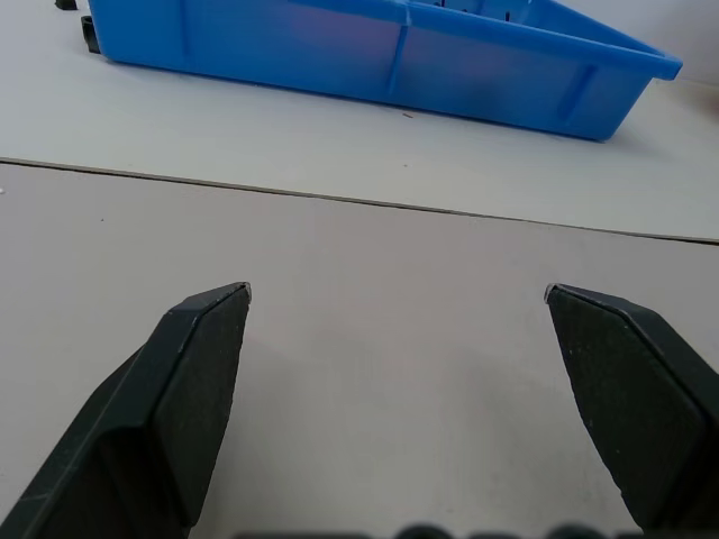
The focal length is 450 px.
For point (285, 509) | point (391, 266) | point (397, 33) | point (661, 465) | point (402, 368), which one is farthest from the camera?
point (397, 33)

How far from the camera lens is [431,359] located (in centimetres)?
12.8

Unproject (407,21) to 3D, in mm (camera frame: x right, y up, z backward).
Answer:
(26, 138, -243)

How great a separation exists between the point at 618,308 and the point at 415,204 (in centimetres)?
12.0

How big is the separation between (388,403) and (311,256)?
0.060 metres

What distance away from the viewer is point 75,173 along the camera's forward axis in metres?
0.165

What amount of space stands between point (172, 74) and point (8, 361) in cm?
21.1

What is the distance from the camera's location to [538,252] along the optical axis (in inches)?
7.24

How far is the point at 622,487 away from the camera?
7.6 centimetres

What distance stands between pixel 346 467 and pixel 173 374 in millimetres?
54

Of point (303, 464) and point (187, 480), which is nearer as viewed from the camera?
point (187, 480)

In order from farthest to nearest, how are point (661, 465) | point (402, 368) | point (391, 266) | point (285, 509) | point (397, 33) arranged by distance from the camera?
point (397, 33)
point (391, 266)
point (402, 368)
point (285, 509)
point (661, 465)

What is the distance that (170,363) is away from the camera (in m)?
0.064

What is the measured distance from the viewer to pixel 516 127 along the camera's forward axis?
30.8 cm

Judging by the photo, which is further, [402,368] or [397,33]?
[397,33]

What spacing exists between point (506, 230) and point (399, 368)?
97 millimetres

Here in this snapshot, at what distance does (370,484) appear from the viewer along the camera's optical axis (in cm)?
10.0

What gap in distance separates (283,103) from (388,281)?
0.157 metres

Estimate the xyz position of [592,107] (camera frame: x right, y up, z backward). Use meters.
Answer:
(0.160, 0.113, -0.301)

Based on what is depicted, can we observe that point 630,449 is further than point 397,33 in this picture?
No

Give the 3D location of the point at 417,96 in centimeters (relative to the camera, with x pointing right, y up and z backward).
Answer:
(3.7, 11.2, -28.3)

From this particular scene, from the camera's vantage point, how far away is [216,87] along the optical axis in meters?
0.258

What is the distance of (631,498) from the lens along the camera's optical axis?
0.238ft
